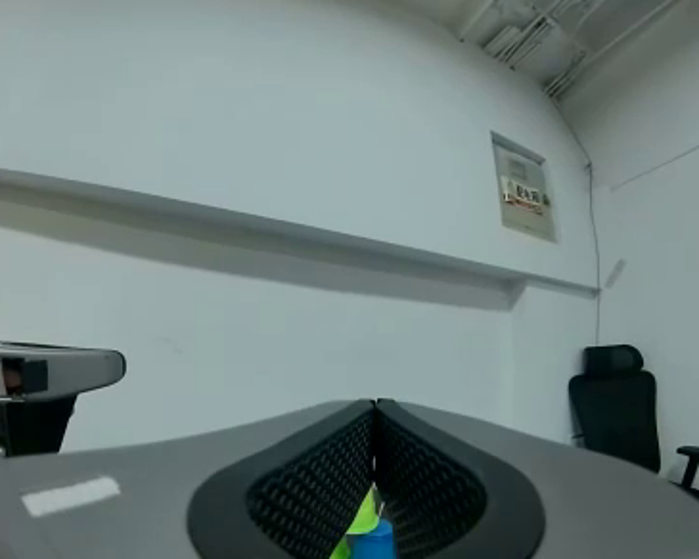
### Is the separation between the spot at <148, 244> and the camera under 20 in?
no

### How far into the scene is the spot at <309, 182>, counting from the camera? Reply in plain English.
35.3 in from the camera.

### How far is the spot at <500, 152> from me, looking through this camera? Reply in plain English.
51.0 in, roughly.

### Need depth of the spot at <583, 295> from the camera. Reply in plain English.
About 51.3 in.

### Need to know the nearer one: the spot at <292, 71> or the spot at <148, 345>. Reply in plain English.
It looks like the spot at <148, 345> is nearer.

### How far away does the spot at <211, 297> sit from the point where this was shot? Reply in plain English.
Approximately 35.2 in.

